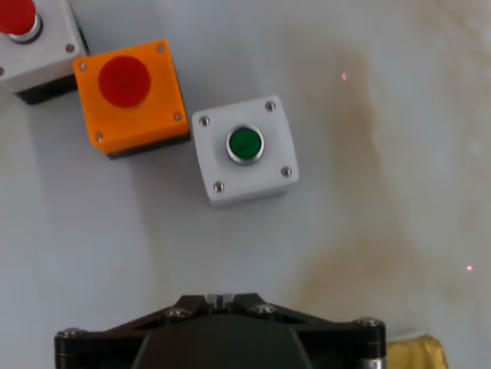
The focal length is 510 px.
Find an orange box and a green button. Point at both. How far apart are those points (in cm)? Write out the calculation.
Orange box: pixel (132, 103), depth ≈ 38.9 cm
Green button: pixel (246, 138), depth ≈ 38.3 cm
Offset in the image plane ≈ 9.0 cm
Depth offset = 38.9 − 38.3 = 0.6 cm
Straight-line distance = √(offset in the image plane² + depth offset²) = √(9.0² + 0.6²) = 9.0 cm
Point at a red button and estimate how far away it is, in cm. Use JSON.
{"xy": [11, 11], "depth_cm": 38.9}
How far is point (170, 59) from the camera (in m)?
0.417
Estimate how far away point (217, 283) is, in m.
0.448
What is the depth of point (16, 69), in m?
0.410
